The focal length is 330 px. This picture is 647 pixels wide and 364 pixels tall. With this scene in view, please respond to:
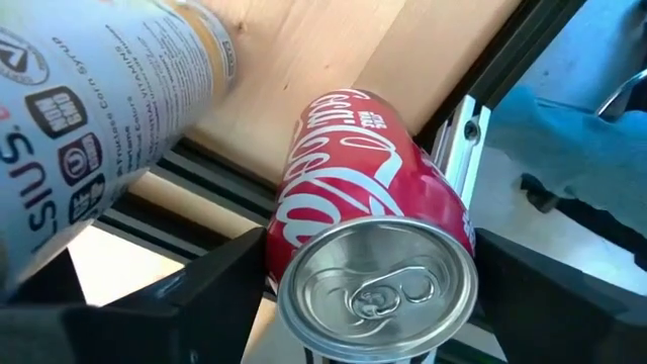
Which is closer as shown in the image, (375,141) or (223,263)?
(223,263)

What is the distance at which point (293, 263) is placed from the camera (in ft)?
0.264

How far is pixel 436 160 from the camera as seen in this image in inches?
7.24

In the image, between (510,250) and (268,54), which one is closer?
(510,250)

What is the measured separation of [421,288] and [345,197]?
32mm

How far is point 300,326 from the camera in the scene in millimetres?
89

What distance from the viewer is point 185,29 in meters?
0.121

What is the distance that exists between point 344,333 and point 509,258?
4.8 cm

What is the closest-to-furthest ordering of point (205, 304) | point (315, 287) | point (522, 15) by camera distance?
point (205, 304) → point (315, 287) → point (522, 15)

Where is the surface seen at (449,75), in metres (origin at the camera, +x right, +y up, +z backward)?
(0.067, 0.060, -0.178)

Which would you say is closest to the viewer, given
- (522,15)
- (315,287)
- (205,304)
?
(205,304)

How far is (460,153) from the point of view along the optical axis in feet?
0.579

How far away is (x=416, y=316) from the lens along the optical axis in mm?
91

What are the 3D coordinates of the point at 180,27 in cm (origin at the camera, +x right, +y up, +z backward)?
(-5.3, 5.7, -11.8)

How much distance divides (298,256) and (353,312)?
0.080 feet

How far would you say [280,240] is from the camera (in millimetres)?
87

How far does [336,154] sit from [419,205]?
0.029m

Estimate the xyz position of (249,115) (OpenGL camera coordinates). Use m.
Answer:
(-0.045, 0.040, -0.189)

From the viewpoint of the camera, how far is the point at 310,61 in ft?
0.571

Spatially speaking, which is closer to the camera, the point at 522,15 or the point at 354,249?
the point at 354,249

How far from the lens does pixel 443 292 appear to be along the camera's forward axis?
88 mm

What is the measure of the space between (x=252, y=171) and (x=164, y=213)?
0.069 meters
